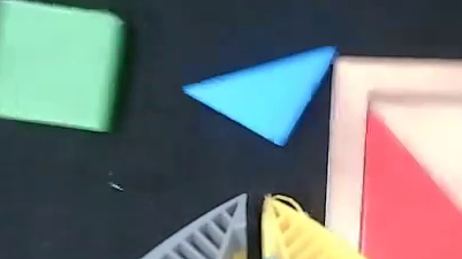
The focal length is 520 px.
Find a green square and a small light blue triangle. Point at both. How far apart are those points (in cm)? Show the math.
Green square: pixel (52, 63), depth ~ 15.3 cm
Small light blue triangle: pixel (264, 92), depth ~ 15.9 cm
Difference in the image plane ~ 6.2 cm
Depth difference = 15.9 - 15.3 = 0.6 cm
Distance = sqrt(difference in the image plane**2 + depth difference**2) = sqrt(6.2**2 + 0.6**2) = 6.2 cm
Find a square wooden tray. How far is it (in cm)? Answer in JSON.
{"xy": [345, 151], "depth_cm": 16.4}
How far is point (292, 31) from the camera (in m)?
0.162
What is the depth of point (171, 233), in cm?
16.7
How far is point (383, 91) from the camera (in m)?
0.161
